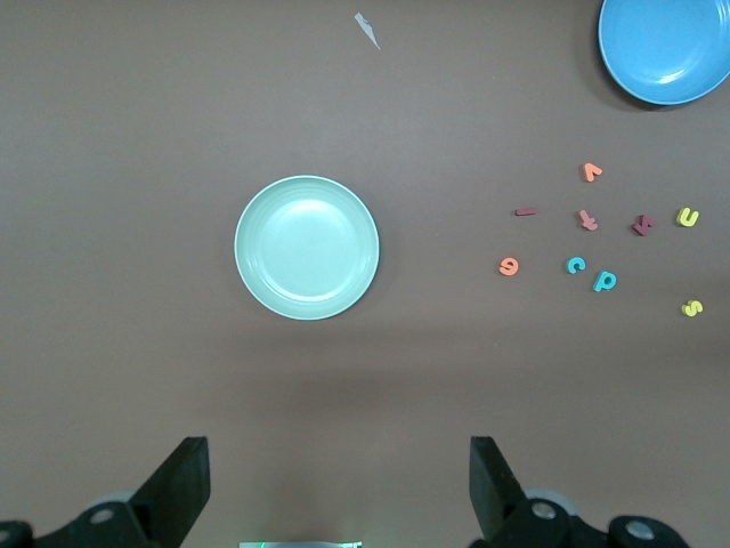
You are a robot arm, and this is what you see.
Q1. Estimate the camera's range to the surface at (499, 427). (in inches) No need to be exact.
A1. 26

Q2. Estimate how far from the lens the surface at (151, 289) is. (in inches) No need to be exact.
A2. 25

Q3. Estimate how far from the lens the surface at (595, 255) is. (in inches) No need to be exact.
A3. 25

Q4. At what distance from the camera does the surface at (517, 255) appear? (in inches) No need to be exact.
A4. 25

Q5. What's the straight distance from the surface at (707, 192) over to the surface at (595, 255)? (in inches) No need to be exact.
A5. 7

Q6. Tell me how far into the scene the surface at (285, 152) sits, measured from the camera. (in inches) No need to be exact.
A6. 24

